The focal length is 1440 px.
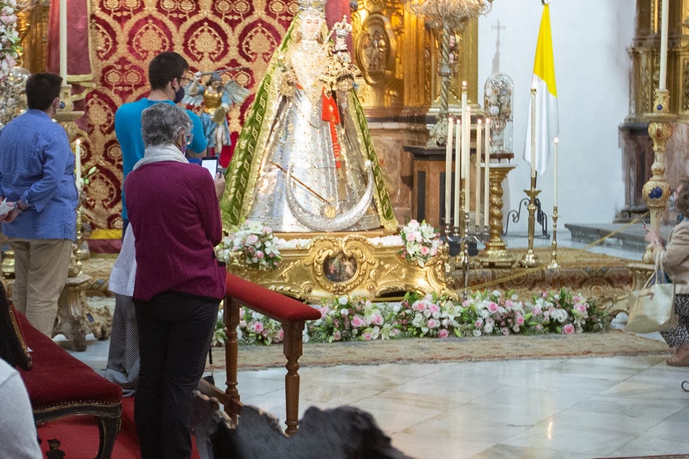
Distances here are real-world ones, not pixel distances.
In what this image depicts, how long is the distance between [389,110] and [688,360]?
612 cm

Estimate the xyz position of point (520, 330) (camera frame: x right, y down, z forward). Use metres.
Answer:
(1.13, 0.65, 9.27)

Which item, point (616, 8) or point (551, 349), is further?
point (616, 8)

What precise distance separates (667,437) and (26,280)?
3.42m

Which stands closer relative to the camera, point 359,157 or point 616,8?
point 359,157

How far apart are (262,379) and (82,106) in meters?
5.27

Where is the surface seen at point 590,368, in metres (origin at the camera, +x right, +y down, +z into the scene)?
(1.38, 0.78, 8.12)

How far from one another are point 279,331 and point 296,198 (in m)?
1.16

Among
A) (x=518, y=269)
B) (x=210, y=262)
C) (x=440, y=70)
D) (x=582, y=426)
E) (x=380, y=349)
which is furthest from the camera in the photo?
(x=440, y=70)

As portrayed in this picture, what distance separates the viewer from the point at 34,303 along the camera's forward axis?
7.64m

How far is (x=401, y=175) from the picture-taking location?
45.1 ft

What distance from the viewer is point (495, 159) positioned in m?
12.6

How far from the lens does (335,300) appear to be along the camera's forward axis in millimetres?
9081

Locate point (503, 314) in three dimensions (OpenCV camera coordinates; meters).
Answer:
(1.02, 0.55, 9.25)

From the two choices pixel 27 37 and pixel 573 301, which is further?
pixel 27 37

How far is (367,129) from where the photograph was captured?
9921mm

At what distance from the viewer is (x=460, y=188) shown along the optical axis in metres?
10.9

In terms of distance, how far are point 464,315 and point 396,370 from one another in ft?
4.15

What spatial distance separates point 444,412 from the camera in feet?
22.8

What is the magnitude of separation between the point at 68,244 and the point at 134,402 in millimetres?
2039

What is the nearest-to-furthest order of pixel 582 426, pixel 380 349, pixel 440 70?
pixel 582 426, pixel 380 349, pixel 440 70

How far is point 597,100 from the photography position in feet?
48.2

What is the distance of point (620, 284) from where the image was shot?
10.7 m
